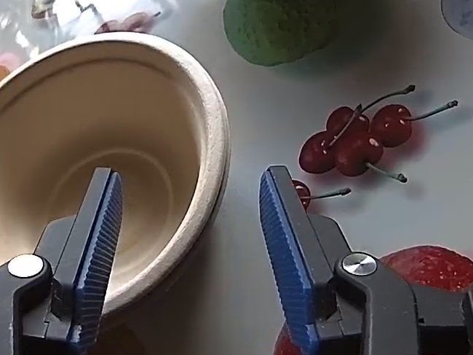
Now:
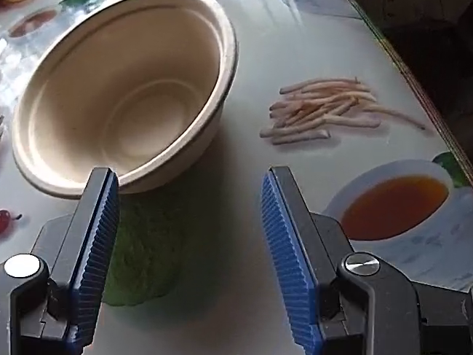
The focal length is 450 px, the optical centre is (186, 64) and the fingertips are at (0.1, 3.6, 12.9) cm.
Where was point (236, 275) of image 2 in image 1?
[393, 26]
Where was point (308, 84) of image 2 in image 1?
out of view
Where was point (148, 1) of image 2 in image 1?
out of view
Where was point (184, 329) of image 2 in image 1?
[349, 73]
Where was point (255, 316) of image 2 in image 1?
[417, 51]
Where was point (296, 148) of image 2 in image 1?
out of view
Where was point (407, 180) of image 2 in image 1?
out of view
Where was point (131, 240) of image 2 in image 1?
[284, 11]
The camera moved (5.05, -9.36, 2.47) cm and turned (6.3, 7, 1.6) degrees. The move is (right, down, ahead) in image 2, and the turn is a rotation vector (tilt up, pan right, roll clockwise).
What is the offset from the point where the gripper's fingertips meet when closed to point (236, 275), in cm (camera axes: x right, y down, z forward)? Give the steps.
Match in image 1: (393, 26)
Lens distortion: too large to triangulate
Estimated depth ≈ 18.2 cm
Right of the camera ≈ 2.2 cm
Down from the camera ≈ 9.3 cm
Offset = (right, down, depth) − fingertips = (2.2, 9.3, 18.2) − (0.1, 3.6, 12.9) = (2.1, 5.7, 5.3) cm
Is that point where the fingertips would close? no
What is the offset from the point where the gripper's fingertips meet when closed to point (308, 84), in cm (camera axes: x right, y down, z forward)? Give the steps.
Match in image 1: out of view, so can't triangulate
Estimated depth ≈ 23.3 cm
Right of the camera ≈ 6.5 cm
Down from the camera ≈ 1.1 cm
Offset = (right, down, depth) − fingertips = (6.5, 1.1, 23.3) − (0.1, 3.6, 12.9) = (6.4, -2.5, 10.4) cm
Is that point where the fingertips would close? no
